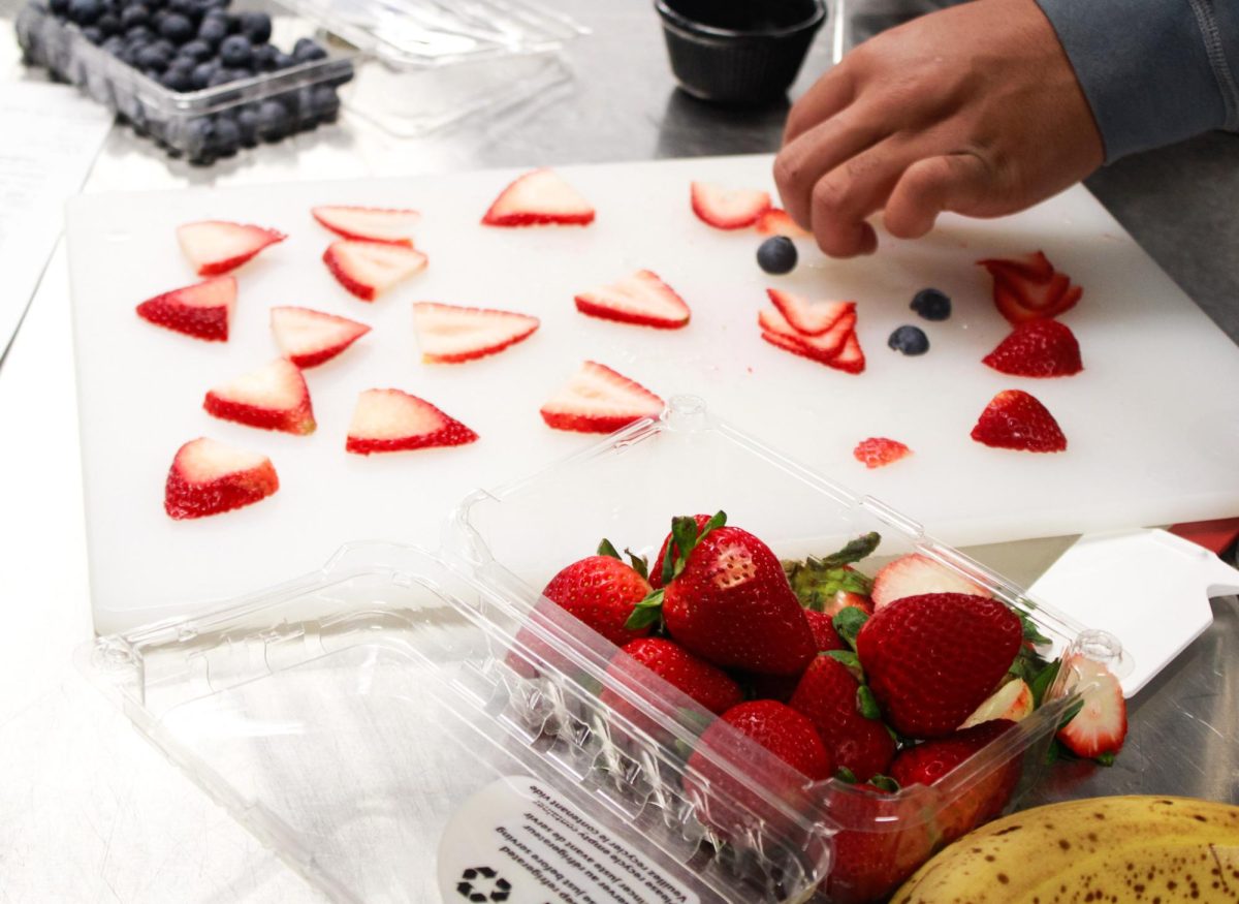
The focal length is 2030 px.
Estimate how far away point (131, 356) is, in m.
0.673
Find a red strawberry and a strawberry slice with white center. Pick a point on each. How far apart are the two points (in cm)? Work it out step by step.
Red strawberry: pixel (936, 658), depth ≈ 48.0 cm
Strawberry slice with white center: pixel (401, 425), depth ≈ 63.9 cm
Difference in the image plane ≈ 15.5 cm
Depth difference = 63.9 - 48.0 = 15.9 cm
Distance = sqrt(difference in the image plane^2 + depth difference^2) = sqrt(15.5^2 + 15.9^2) = 22.2 cm
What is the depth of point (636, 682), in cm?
48.8
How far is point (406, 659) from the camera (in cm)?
53.8
